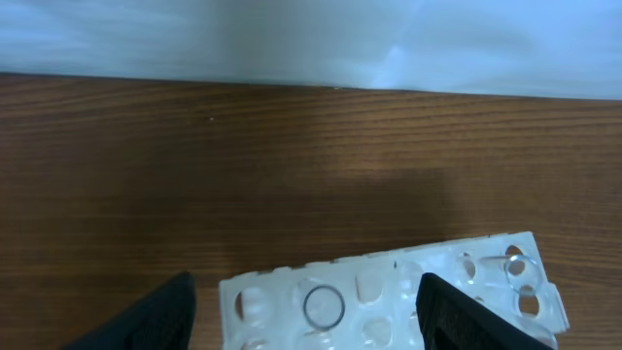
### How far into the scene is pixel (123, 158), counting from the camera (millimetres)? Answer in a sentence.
Seen from the camera, pixel (123, 158) lies at a depth of 265 millimetres.

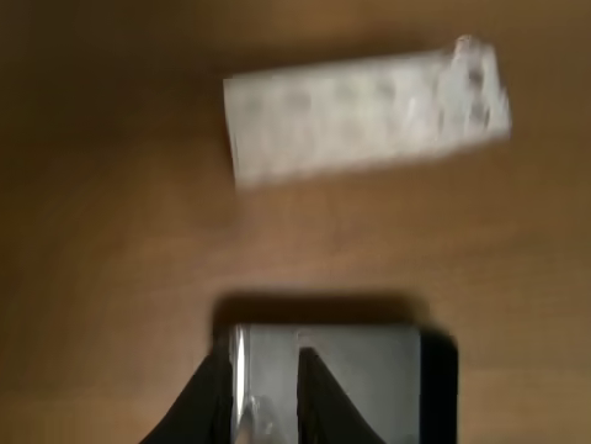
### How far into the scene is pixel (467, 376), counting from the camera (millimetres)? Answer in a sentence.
Seen from the camera, pixel (467, 376) lies at a depth of 358 millimetres.

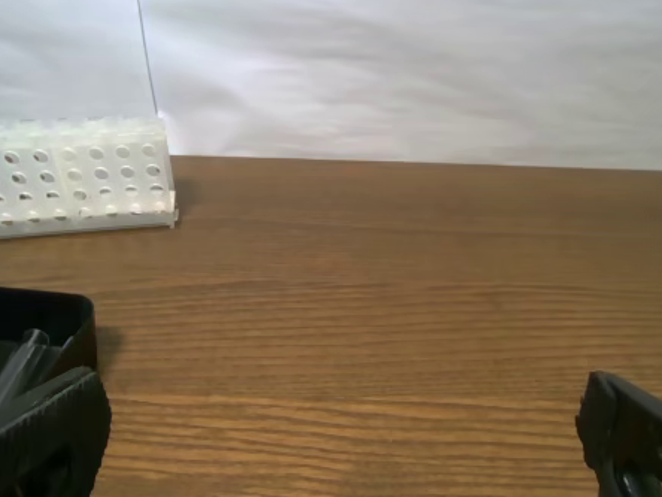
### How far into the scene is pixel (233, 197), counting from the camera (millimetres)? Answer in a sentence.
Seen from the camera, pixel (233, 197) lies at a depth of 539 millimetres.

